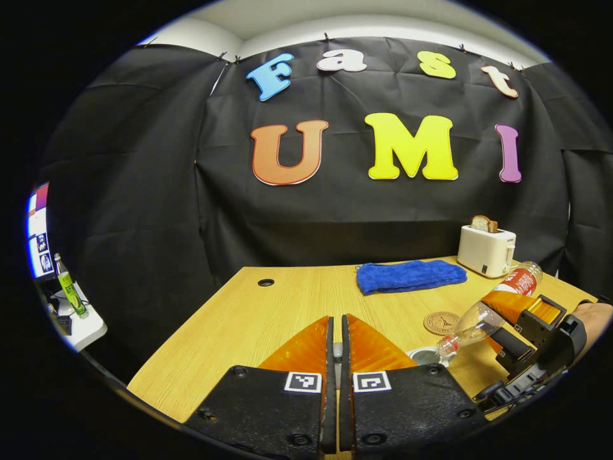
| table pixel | column 239, row 319 |
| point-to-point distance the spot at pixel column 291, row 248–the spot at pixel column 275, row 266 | 11.2 cm. |
